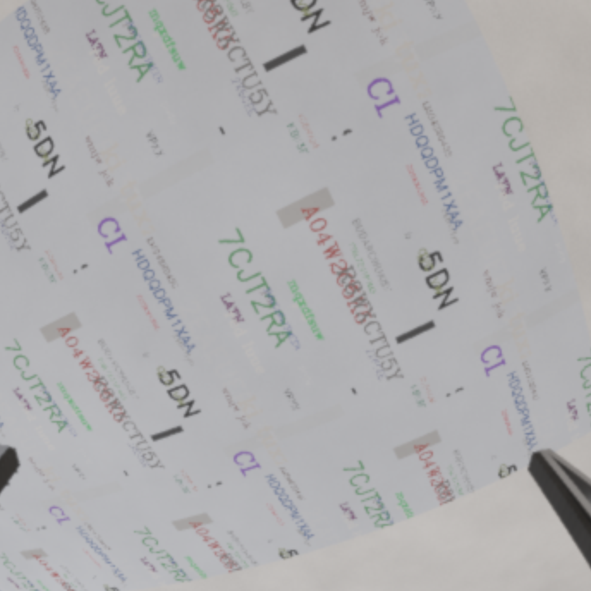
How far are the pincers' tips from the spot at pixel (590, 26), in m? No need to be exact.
About 0.15 m from the spot at pixel (590, 26).
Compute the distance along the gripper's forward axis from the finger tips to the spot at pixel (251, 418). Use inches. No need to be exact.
About 2 in along the axis.
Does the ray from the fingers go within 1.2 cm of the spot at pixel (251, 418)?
No.
